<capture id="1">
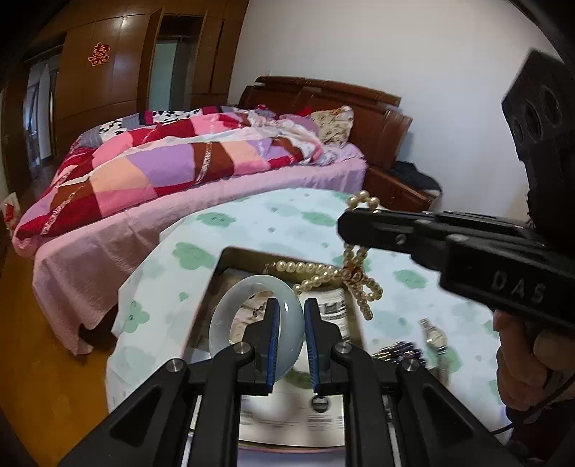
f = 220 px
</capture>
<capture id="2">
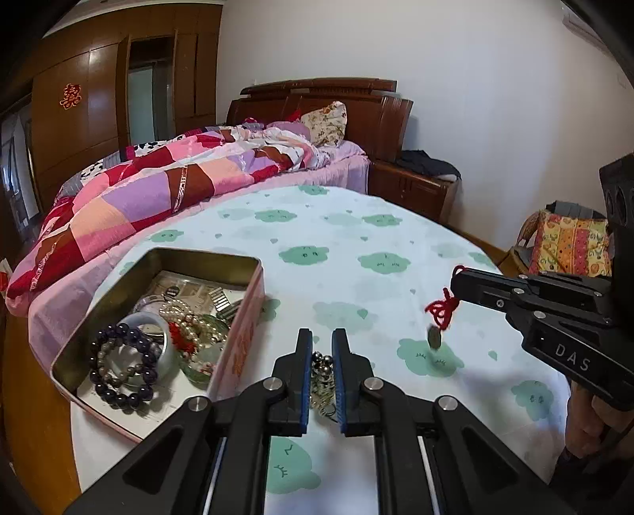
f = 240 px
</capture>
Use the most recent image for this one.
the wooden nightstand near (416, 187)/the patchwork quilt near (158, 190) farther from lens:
The wooden nightstand.
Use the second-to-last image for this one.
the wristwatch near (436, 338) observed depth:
237 millimetres.
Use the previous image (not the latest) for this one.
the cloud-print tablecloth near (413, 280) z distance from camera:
329 millimetres.
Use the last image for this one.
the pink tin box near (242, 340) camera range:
184 millimetres.
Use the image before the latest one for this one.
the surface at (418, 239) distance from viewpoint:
82 millimetres.
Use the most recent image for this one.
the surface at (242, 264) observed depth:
249 millimetres.
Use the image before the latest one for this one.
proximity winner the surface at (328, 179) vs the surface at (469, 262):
The surface at (469, 262).
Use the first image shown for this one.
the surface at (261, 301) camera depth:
248 millimetres.
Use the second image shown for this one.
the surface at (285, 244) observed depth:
344 millimetres.
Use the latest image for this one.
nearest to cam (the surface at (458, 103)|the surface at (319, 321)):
The surface at (319, 321).
